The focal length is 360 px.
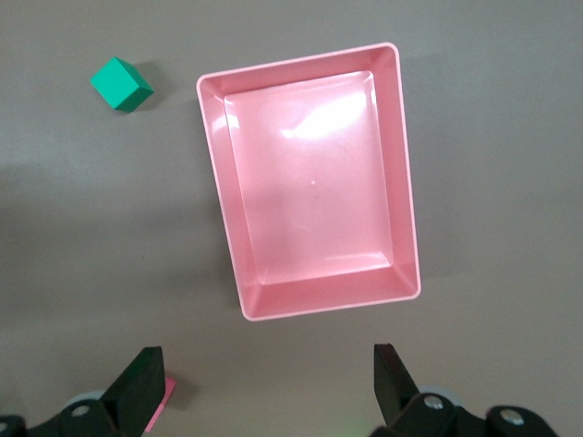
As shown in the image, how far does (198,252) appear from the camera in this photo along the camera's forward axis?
0.57 metres

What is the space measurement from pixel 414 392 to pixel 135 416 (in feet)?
0.31

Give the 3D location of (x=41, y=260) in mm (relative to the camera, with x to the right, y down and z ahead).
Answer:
(-411, 70, 583)

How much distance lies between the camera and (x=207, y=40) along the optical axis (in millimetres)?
504

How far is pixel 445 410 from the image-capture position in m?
0.10

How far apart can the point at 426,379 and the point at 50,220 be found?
677 millimetres

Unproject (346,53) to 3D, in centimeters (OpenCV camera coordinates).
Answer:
(6.4, -19.4, 41.8)

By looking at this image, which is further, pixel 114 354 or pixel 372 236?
pixel 114 354

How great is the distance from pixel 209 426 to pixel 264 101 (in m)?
0.57

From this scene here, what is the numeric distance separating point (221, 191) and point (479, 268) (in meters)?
0.42

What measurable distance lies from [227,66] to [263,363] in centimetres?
48.0

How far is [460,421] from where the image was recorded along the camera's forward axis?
0.10m

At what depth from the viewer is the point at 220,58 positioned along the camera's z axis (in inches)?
20.05

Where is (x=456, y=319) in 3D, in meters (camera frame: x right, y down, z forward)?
(0.273, 0.166, 0.585)

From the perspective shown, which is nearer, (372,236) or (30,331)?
(372,236)

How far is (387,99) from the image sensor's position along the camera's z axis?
465 millimetres

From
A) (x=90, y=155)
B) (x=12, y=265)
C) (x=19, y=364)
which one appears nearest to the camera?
(x=90, y=155)

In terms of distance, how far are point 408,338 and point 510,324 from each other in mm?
168

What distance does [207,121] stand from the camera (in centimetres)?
44.1

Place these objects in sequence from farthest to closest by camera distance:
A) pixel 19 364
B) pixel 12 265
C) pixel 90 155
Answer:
pixel 19 364 > pixel 12 265 > pixel 90 155

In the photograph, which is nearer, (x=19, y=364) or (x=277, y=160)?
(x=277, y=160)

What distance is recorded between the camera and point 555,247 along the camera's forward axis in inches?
21.80

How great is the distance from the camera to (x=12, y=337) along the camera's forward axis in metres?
0.61
